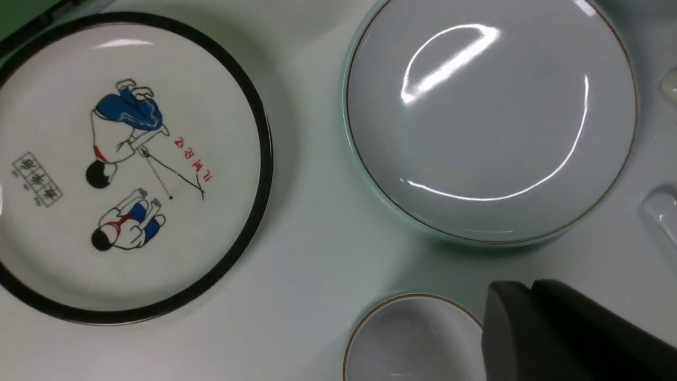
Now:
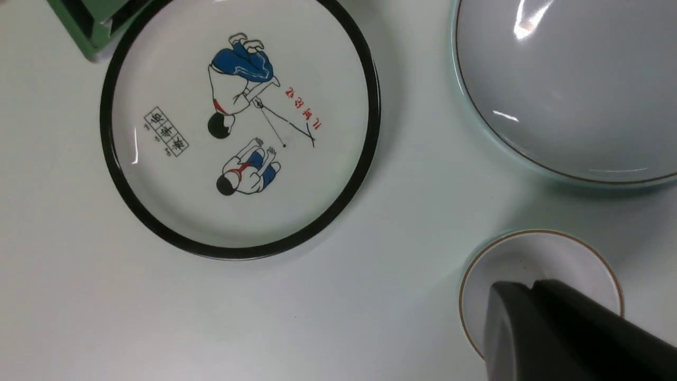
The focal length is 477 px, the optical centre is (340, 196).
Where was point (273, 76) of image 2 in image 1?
[162, 125]
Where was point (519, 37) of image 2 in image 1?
[406, 101]
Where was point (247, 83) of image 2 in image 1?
[133, 131]
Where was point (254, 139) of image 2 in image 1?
[137, 190]
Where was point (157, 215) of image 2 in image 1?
[19, 273]
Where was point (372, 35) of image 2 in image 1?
[267, 90]
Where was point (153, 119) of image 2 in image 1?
[24, 166]
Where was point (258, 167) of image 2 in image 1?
[140, 220]
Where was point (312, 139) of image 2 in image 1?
[201, 192]
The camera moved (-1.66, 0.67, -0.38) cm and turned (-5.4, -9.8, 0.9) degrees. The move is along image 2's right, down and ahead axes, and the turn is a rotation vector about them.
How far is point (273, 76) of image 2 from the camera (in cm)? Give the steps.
Match in image 1: (162, 125)
Lens distortion: small
Corrected for the turn = (162, 125) rotated by (5.4, 9.8, -0.9) degrees = (247, 85)
Parallax in x = 247 - 273 = -26 px
Pixels from centre = 247 - 340 = -93 px
Depth = (focal length * move right - pixels from centre * move ahead) / parallax = (477 * (-1.66) - (-93) * (-0.38)) / (-26) = (-791.82 - 35.34) / (-26) = -827.16 / (-26) = 31.8 cm
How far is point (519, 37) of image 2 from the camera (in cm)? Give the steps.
Match in image 1: (406, 101)
Lens distortion: small
Corrected for the turn = (406, 101) rotated by (5.4, 9.8, -0.9) degrees = (493, 47)
Parallax in x = 493 - 519 = -26 px
Pixels from centre = 493 - 340 = 153 px
Depth = (focal length * move right - pixels from centre * move ahead) / parallax = (477 * (-1.66) - 153 * (-0.38)) / (-26) = (-791.82 - (-58.14)) / (-26) = -733.68 / (-26) = 28.2 cm
